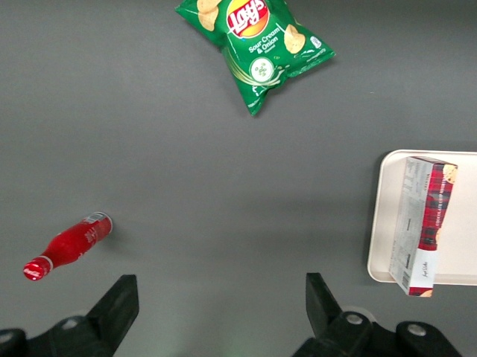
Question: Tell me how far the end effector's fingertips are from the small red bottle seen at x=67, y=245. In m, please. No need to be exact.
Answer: Measured from the fingertips, the small red bottle seen at x=67, y=245 is 0.37 m away.

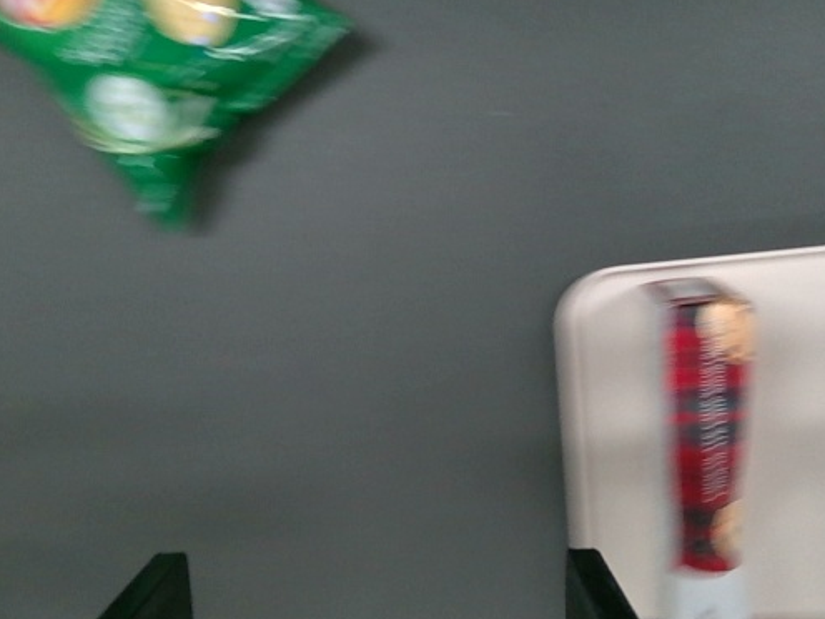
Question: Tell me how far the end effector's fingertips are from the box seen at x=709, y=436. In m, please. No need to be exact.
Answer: Measured from the fingertips, the box seen at x=709, y=436 is 0.24 m away.

